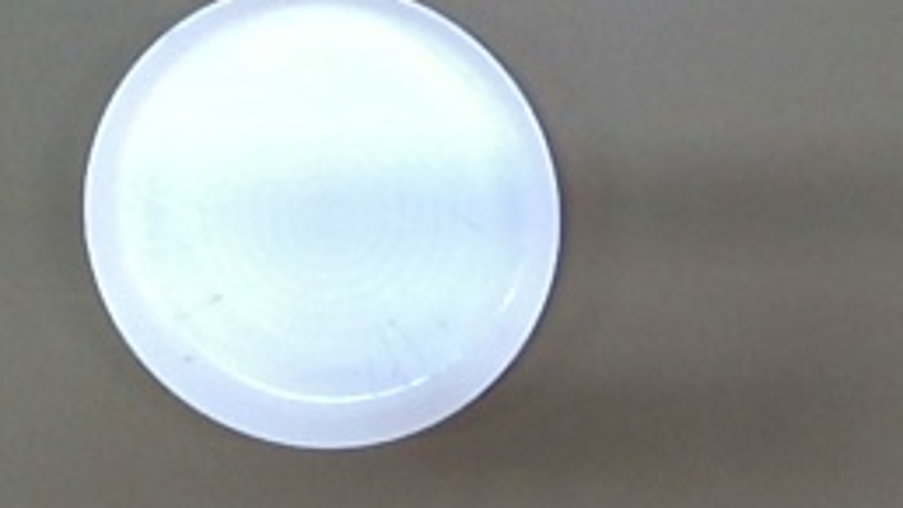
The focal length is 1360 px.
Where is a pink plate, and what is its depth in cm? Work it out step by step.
Position in the image: (323, 215)
Opposite edges: (154, 45), (493, 384)
Size in the image = √((493 - 154)² + (384 - 45)²) = 479 px
Real size ≈ 18.6 cm
Distance = focal length × real size / size in the image = 1360 × 18.6 / 479 = 52.8 cm
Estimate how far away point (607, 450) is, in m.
0.564
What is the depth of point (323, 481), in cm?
56.7
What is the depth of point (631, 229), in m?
0.546
